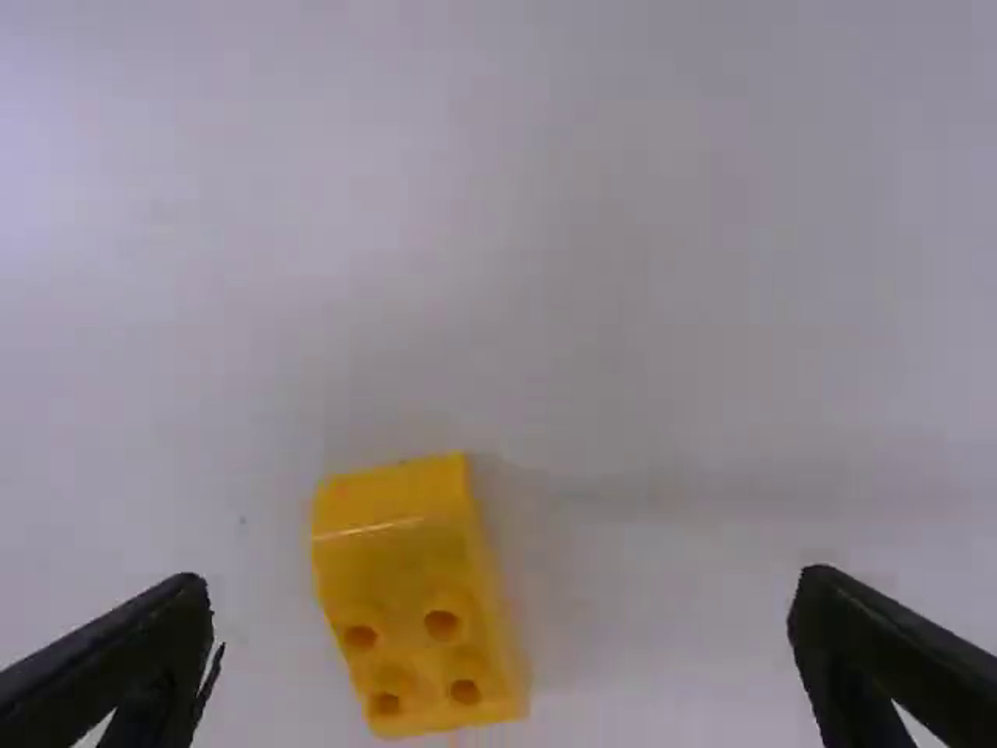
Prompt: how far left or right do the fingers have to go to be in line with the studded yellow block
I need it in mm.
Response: 17 mm to the left.

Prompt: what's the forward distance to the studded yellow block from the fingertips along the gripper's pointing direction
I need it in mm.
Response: ~11 mm.

